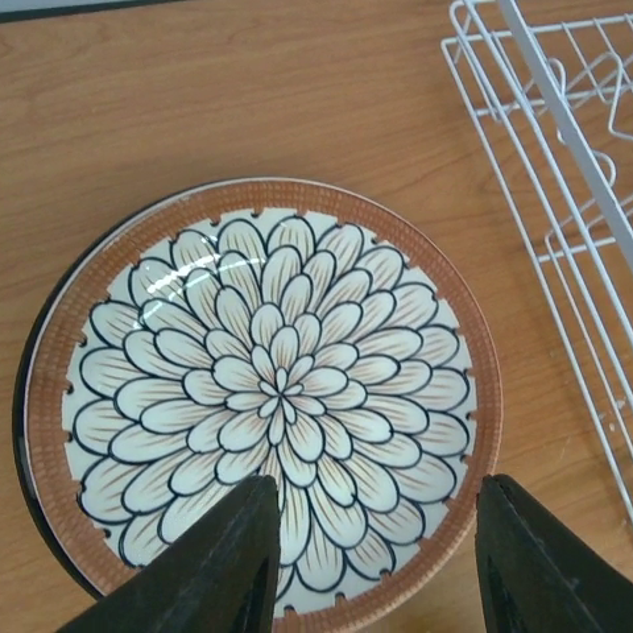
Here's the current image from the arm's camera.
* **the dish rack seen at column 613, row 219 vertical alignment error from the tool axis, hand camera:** up by 0.015 metres
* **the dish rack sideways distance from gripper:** right by 0.107 metres
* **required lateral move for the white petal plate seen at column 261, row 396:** left
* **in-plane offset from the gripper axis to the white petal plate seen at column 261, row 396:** left by 0.055 metres; down by 0.068 metres
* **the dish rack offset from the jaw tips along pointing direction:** 0.157 metres
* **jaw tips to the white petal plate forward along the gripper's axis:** 0.140 metres
